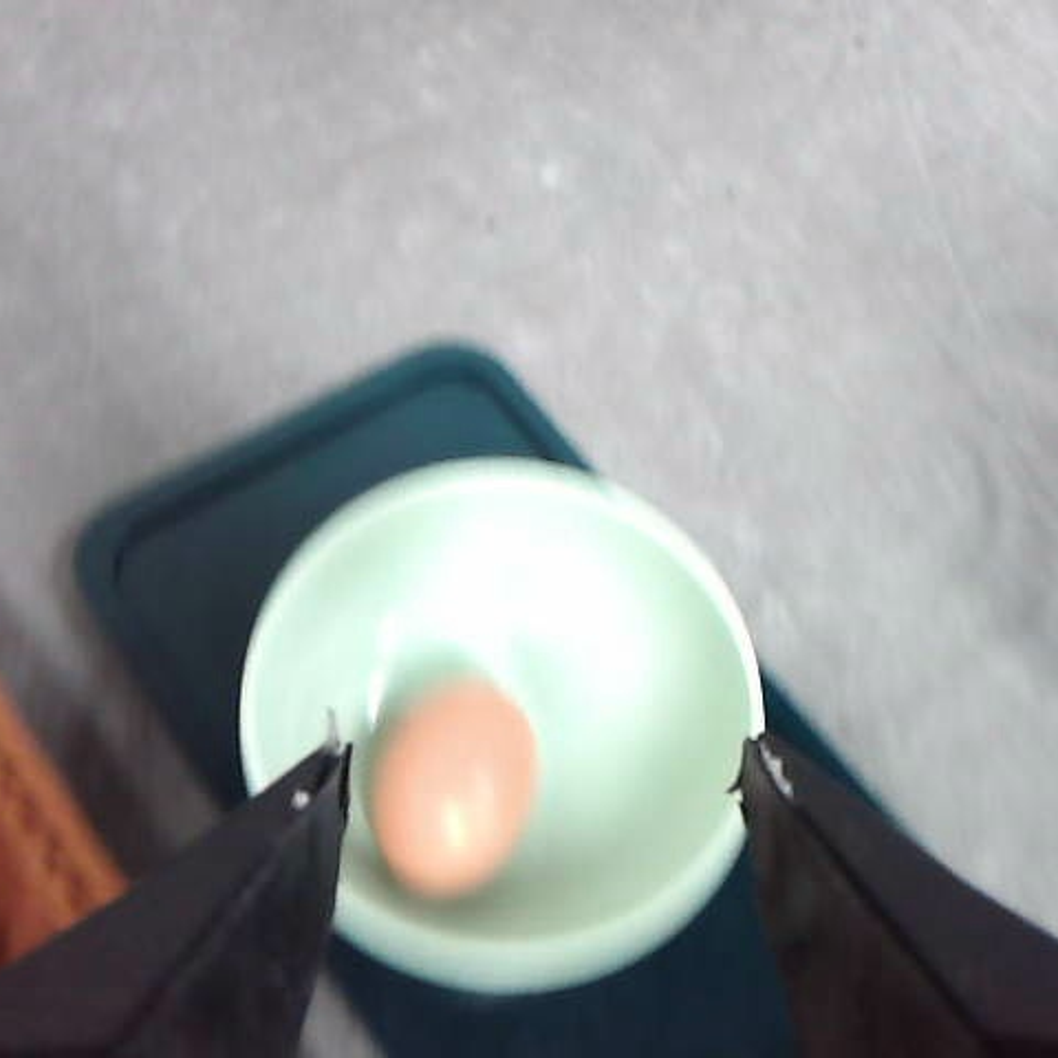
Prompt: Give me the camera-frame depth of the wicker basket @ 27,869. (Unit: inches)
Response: Roughly 8.9 inches.

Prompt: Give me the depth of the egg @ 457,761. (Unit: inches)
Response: Roughly 11.3 inches.

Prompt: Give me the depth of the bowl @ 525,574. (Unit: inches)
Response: Roughly 12.4 inches.

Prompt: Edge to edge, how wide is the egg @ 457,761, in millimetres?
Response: Maybe 46 millimetres.

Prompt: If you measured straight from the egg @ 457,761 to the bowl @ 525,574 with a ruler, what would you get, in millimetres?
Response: Close to 63 millimetres.

